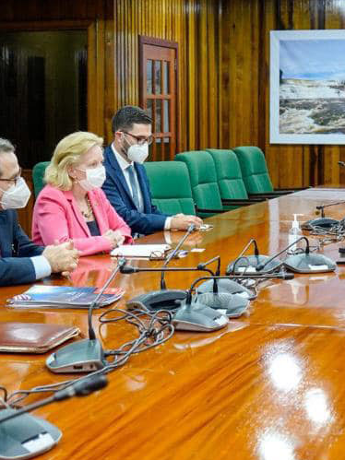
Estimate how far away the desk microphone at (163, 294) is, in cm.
280.7
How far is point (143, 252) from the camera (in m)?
4.04
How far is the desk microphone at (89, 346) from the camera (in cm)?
216.0
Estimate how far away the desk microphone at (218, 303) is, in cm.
273.2
